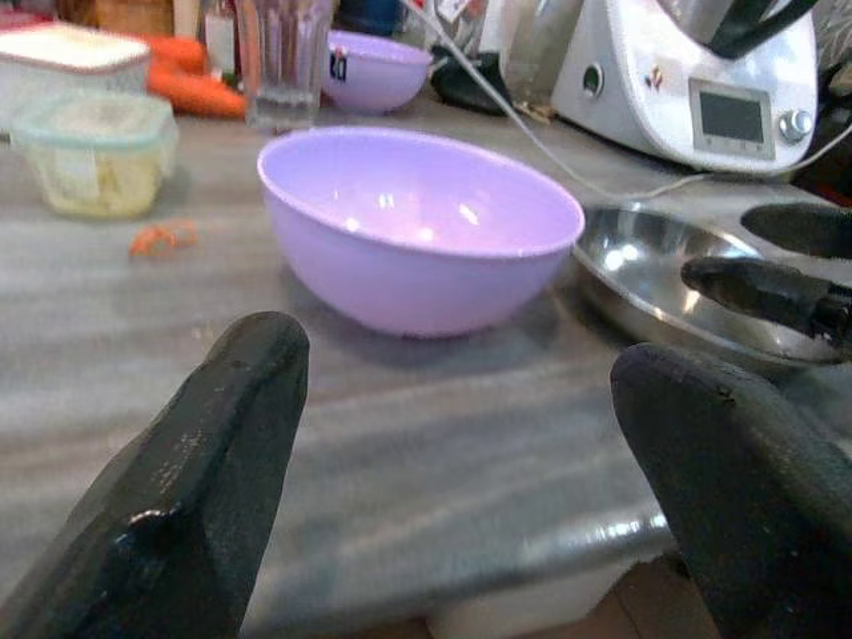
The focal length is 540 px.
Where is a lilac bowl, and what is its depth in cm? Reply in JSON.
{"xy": [420, 226], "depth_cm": 29.8}
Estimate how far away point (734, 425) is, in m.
0.070
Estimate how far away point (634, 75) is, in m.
0.583
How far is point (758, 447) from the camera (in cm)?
6.6
